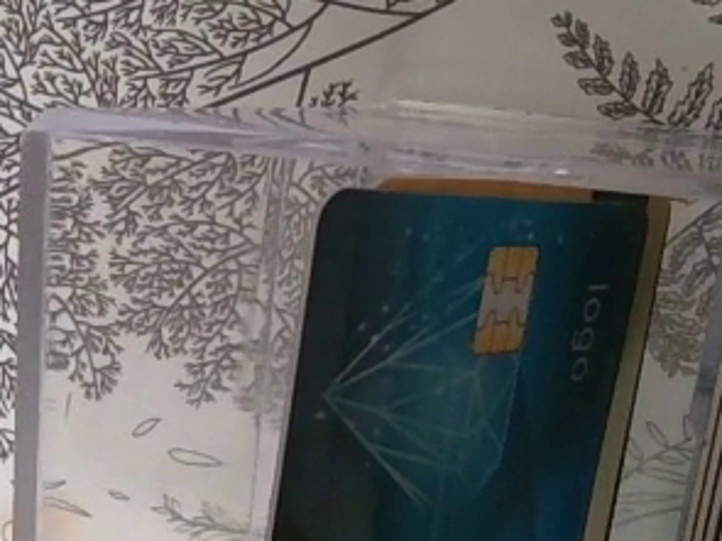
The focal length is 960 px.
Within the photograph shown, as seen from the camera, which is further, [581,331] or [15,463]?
[15,463]

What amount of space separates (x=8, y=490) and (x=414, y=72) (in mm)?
106

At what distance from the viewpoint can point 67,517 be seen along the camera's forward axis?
171mm

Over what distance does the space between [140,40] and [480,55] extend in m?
0.054

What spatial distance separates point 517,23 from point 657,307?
0.046 meters

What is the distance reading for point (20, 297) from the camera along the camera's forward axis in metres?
0.165

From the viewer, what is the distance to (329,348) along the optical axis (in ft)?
0.272

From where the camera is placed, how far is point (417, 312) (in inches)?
3.44

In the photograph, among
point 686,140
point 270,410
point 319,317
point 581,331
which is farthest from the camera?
point 270,410

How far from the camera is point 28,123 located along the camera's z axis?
0.159 m

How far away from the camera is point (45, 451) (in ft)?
0.556

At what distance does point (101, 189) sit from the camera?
0.158 m

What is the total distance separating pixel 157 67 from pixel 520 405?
85 mm

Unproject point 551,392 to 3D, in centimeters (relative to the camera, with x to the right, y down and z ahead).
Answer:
(2.0, 1.3, 10.5)

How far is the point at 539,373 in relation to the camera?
10.2 cm

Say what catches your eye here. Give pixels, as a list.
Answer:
- clear box [40, 390]

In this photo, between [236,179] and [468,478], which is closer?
[468,478]

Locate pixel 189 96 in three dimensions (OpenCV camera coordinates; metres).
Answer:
(-0.028, -0.028, 0.152)
